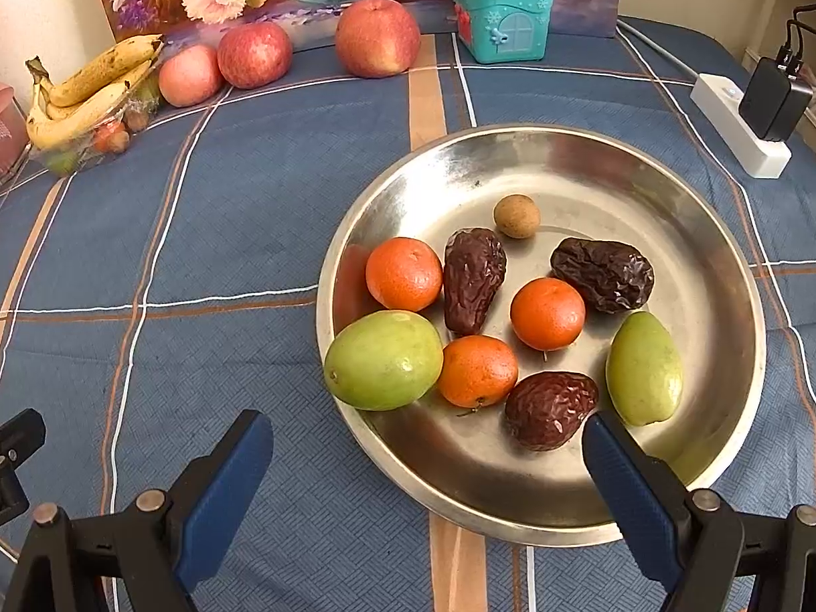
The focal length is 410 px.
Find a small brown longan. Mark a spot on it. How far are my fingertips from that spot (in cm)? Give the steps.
Where the fingertips would meet: at (428, 414), depth ≈ 12.9 cm
Small brown longan: at (516, 215), depth ≈ 22.4 cm
Ahead = object depth - fingertip depth = 22.4 - 12.9 = 9.5 cm
Right of the fingertips ≈ 5.0 cm
Down from the fingertips ≈ -8.5 cm
Total distance = sqrt(ahead^2 + right^2 + down^2) = sqrt(9.5^2 + 5.0^2 + (-8.5)^2) = 13.7 cm
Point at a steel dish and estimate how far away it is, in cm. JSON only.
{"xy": [721, 258], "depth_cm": 19.3}
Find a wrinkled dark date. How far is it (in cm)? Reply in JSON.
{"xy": [551, 410], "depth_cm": 16.2}
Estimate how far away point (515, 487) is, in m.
0.167
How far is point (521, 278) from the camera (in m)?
0.226
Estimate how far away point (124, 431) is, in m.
0.195
